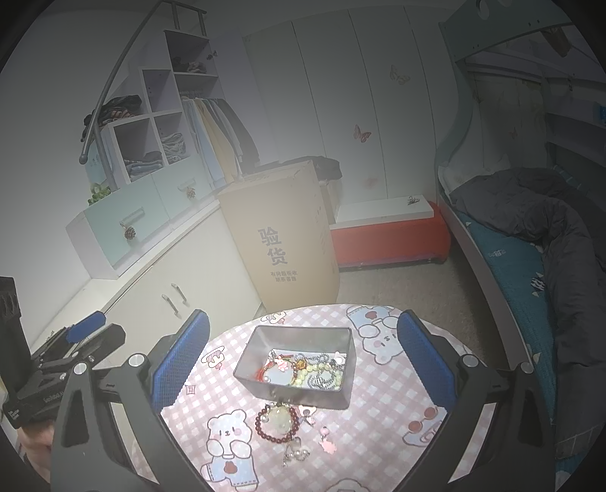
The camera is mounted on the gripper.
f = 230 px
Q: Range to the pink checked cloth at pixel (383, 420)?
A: Maybe 216 millimetres.
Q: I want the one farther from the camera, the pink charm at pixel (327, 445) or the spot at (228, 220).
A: The spot at (228, 220), I'd say.
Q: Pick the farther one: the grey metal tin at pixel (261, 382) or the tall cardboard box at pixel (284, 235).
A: The tall cardboard box, it's more distant.
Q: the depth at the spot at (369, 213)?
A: I'd say 1471 millimetres.
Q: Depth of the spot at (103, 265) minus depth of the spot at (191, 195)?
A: -387 millimetres, approximately.
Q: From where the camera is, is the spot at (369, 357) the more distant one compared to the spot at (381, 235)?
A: no
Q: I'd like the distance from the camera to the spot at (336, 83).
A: About 1259 millimetres from the camera.
